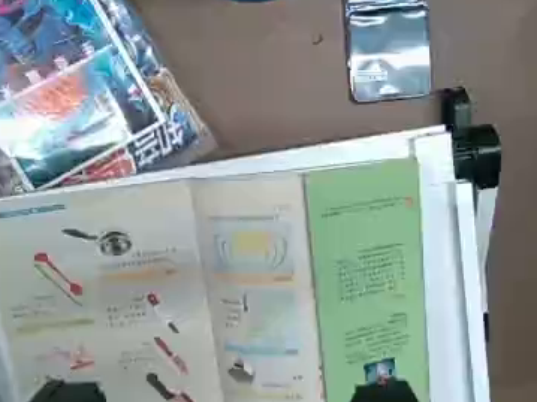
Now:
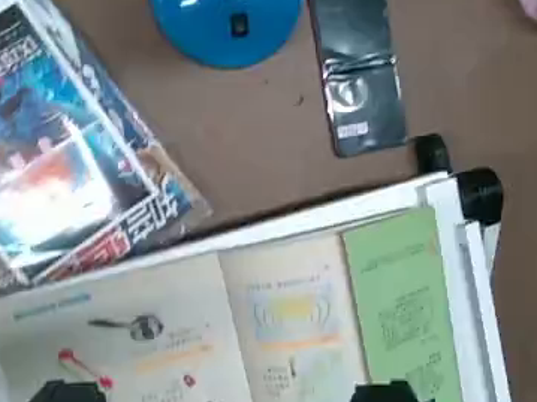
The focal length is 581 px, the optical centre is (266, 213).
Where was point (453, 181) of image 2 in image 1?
[448, 136]
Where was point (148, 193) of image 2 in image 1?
[156, 119]
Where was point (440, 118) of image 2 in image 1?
[472, 70]
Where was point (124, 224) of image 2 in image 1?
[132, 147]
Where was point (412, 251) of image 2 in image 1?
[385, 203]
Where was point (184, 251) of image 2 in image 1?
[160, 176]
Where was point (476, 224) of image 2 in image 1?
[469, 185]
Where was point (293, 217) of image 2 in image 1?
[272, 155]
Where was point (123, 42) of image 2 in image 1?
out of view
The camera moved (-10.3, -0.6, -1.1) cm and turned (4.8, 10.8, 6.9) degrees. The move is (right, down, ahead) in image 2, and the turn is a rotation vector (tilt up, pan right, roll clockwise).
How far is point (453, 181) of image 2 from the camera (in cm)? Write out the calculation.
In image 1: (448, 136)
Lens distortion: small
Without the rotation = (448, 136) rotated by (-4.8, -10.8, -6.9) degrees = (325, 173)
Disparity in x = 325 - 453 = -128 px
Pixels from centre = 325 - 266 = 59 px
Depth = (focal length × move right - pixels from centre × move ahead) / disparity = (581 × (-10.3) - 59 × (-1.1)) / (-128) = (-5984.3 - (-64.9)) / (-128) = -5919.4 / (-128) = 46.2 cm
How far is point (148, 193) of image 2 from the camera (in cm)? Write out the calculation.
In image 1: (156, 119)
Lens distortion: small
Without the rotation = (156, 119) rotated by (-4.8, -10.8, -6.9) degrees = (30, 186)
Disparity in x = 30 - 148 = -118 px
Pixels from centre = 30 - 266 = -236 px
Depth = (focal length × move right - pixels from centre × move ahead) / disparity = (581 × (-10.3) - (-236) × (-1.1)) / (-118) = (-5984.3 - 259.6) / (-118) = -6243.9 / (-118) = 52.9 cm
